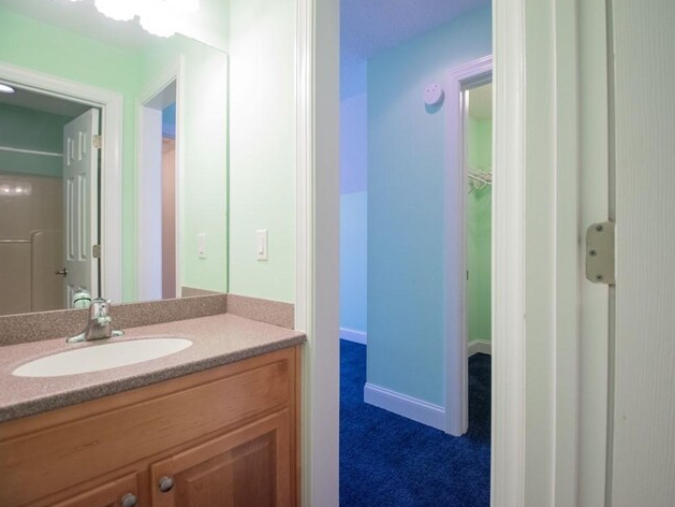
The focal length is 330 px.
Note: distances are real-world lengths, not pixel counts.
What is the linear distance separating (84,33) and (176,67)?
327mm

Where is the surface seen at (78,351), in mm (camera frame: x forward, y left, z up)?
(990, 767, -292)

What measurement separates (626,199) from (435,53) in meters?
2.00

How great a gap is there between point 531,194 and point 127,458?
3.25 feet

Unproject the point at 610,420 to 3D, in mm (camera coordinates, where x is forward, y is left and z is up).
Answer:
(453, -374, -229)

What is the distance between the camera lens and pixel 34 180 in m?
1.13

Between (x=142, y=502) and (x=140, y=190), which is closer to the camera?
(x=142, y=502)

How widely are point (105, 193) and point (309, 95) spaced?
34.5 inches

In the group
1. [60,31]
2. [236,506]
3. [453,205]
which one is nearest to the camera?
[236,506]

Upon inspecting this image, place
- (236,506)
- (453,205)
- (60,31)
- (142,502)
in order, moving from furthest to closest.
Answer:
(453,205)
(60,31)
(236,506)
(142,502)

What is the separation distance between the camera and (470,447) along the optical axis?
1.86m

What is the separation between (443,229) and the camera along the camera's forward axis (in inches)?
80.3

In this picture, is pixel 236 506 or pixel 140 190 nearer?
pixel 236 506

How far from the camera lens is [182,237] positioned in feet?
5.10

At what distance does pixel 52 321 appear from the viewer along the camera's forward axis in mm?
1072

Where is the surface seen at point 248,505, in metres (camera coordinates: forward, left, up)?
(0.99, 0.27, -0.75)

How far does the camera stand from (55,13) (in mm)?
1168

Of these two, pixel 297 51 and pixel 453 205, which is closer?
pixel 297 51

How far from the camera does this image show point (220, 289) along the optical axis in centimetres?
149

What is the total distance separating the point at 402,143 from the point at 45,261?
196 centimetres

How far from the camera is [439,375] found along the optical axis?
6.78 ft

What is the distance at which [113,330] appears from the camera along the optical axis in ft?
3.82

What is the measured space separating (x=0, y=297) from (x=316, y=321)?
3.19ft
